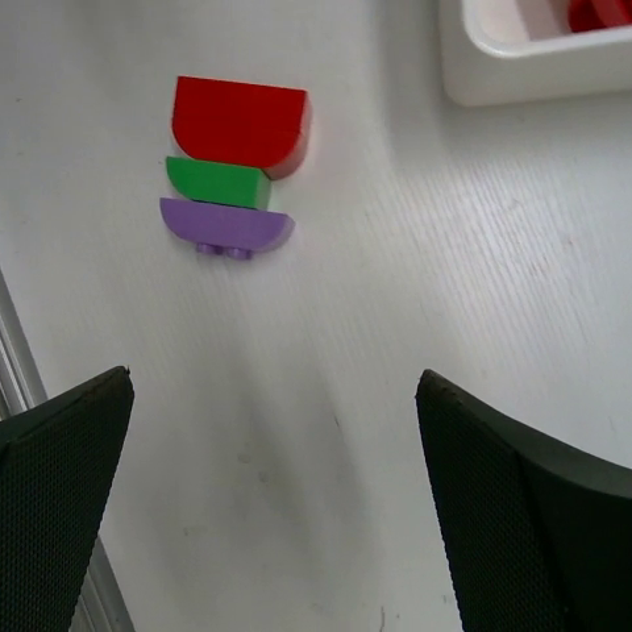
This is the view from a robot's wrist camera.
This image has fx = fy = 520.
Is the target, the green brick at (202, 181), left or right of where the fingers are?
Left, as far as I can tell.
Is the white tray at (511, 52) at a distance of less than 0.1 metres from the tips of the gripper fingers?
no
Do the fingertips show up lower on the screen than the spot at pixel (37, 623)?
No.
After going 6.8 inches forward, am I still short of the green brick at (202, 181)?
no
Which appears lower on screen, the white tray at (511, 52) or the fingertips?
In the camera image, the fingertips appear lower than the white tray at (511, 52).
